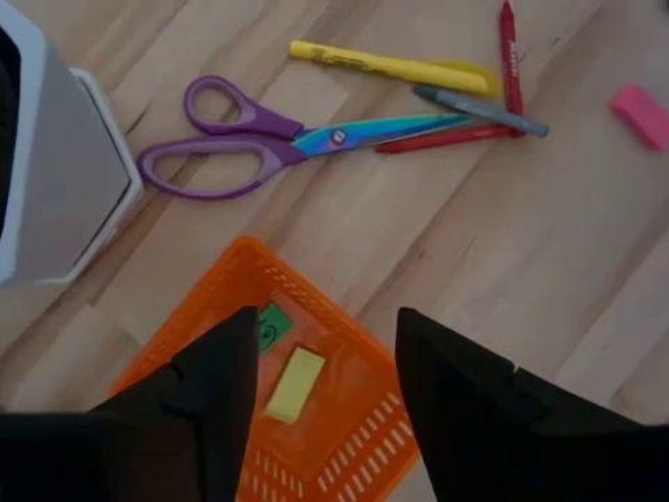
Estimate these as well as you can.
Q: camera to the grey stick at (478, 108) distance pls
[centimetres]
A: approximately 28.6 cm
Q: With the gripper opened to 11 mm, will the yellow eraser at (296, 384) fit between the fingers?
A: no
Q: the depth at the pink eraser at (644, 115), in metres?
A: approximately 0.304 m
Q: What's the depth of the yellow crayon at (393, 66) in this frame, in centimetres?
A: approximately 28.0 cm
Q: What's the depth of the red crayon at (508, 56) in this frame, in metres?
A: approximately 0.293 m
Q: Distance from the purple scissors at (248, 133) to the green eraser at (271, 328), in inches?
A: approximately 4.8 in
